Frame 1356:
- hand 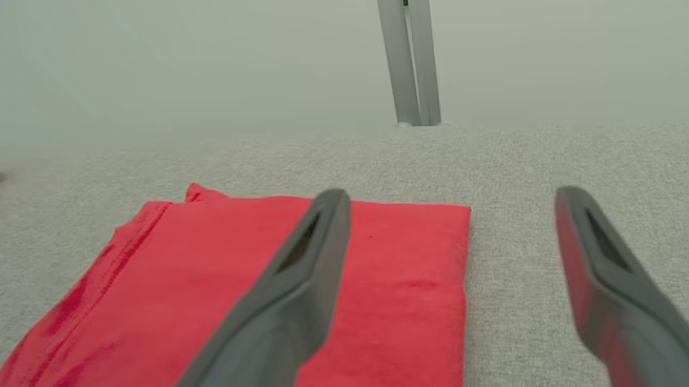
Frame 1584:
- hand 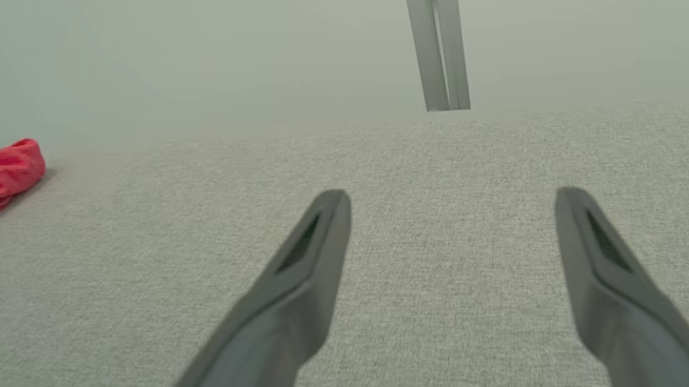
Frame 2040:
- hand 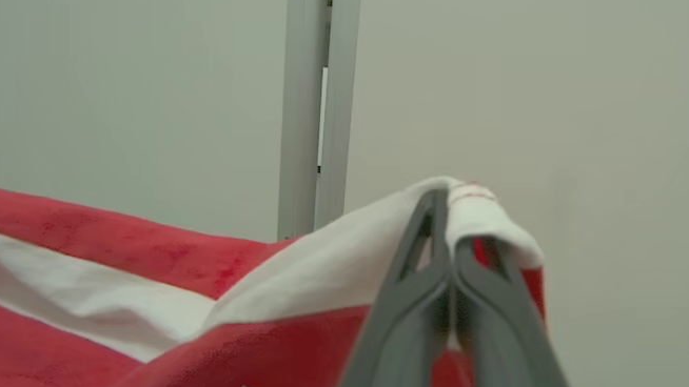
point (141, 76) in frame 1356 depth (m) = 0.971
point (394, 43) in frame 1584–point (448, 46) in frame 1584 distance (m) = 0.088
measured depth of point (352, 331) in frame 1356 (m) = 0.245
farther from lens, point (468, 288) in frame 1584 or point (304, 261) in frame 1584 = point (468, 288) in frame 1584
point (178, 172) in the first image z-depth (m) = 0.505
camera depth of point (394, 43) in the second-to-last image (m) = 0.813
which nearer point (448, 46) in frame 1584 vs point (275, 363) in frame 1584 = point (275, 363) in frame 1584
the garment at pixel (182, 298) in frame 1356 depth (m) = 0.279
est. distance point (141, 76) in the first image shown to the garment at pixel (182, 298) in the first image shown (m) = 0.787
